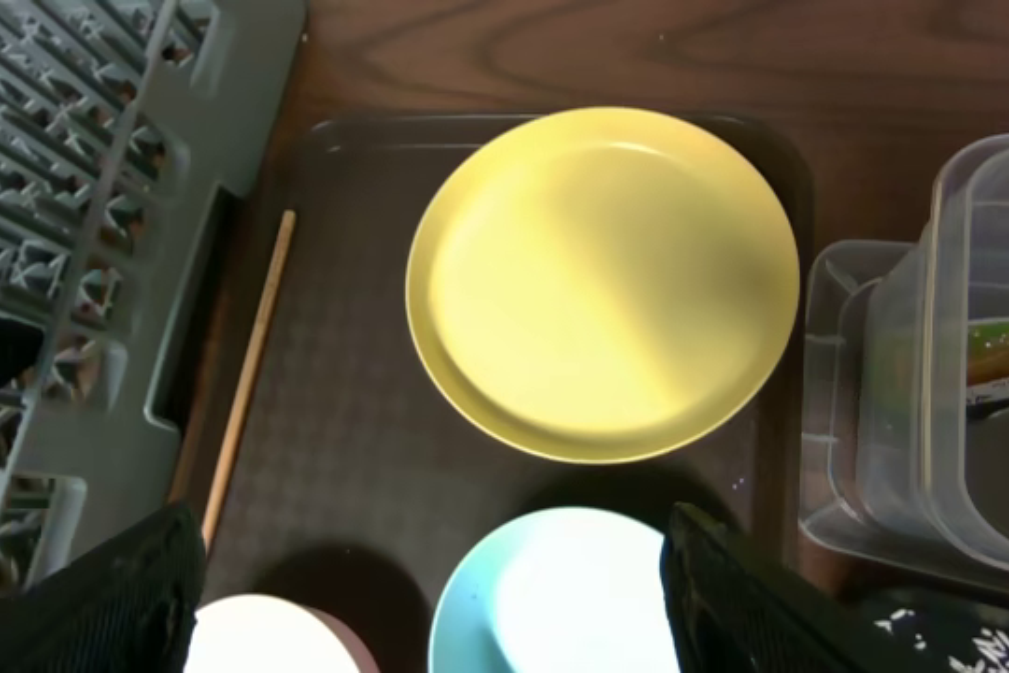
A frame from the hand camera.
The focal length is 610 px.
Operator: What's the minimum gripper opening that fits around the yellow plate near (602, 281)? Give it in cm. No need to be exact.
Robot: Around 19 centimetres across.
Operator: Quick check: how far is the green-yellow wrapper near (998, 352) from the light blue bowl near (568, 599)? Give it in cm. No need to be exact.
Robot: Around 20 centimetres, point to point.
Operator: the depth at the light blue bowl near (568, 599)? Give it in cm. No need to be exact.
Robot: Its depth is about 27 centimetres.
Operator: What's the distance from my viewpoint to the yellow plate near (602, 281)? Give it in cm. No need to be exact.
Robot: About 31 centimetres from the camera.
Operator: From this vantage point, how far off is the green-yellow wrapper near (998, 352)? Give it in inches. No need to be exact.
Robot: Looks like 9 inches.
